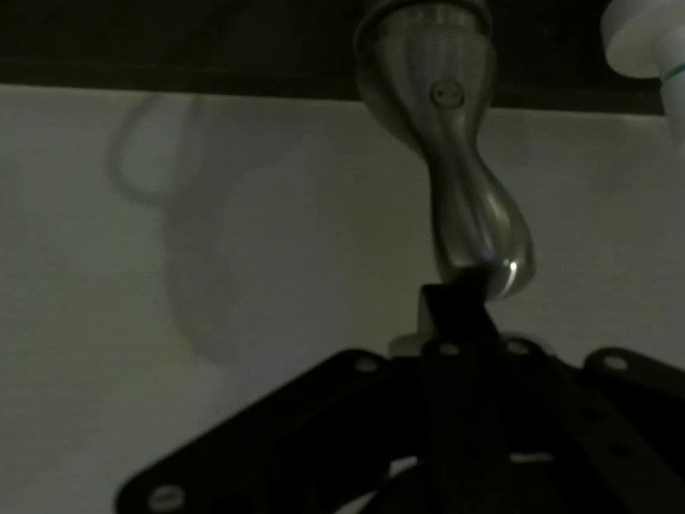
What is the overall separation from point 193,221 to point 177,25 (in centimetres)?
9.6

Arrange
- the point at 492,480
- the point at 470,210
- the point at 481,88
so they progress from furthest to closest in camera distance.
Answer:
1. the point at 481,88
2. the point at 470,210
3. the point at 492,480

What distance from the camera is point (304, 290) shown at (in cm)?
31.3

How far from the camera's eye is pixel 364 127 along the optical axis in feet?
1.080

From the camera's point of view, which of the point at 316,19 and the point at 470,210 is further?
the point at 316,19

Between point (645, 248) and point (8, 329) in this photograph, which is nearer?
point (8, 329)

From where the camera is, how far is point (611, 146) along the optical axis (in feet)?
1.137

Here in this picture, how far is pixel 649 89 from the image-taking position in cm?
32.4

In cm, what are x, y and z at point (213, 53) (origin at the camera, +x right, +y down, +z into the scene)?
(-6.6, -10.3, 30.4)

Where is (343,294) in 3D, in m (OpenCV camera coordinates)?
(0.001, 0.020, 0.315)

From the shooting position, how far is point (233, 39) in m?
0.300

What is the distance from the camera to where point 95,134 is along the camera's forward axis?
0.312 meters

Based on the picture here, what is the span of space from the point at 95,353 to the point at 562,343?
246 mm

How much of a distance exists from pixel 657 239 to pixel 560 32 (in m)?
0.133

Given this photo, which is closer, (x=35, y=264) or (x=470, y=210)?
(x=470, y=210)

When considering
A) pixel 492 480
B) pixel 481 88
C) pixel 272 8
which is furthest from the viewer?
pixel 272 8

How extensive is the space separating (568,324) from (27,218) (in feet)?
0.956

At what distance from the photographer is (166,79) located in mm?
313

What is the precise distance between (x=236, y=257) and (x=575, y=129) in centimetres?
20.7

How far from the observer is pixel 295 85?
0.319 metres

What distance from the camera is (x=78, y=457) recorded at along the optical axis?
29.1 cm

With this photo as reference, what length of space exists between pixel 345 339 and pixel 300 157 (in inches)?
3.97

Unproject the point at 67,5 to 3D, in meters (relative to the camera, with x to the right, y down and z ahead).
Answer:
(-0.130, -0.119, 0.284)
